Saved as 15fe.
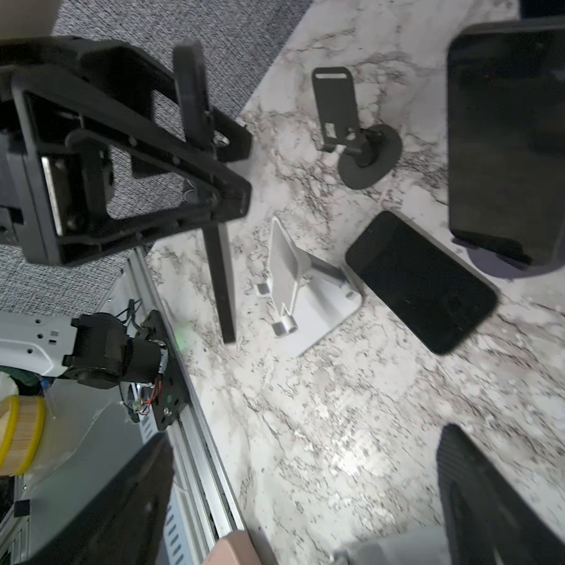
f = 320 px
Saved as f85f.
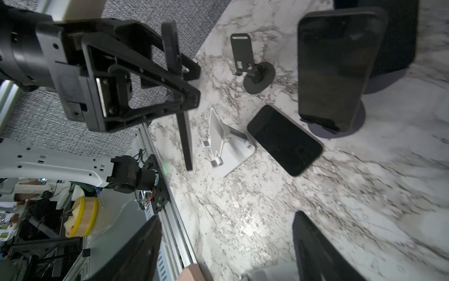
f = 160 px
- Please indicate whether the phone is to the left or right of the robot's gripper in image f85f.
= right
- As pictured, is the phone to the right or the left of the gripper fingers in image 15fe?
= right
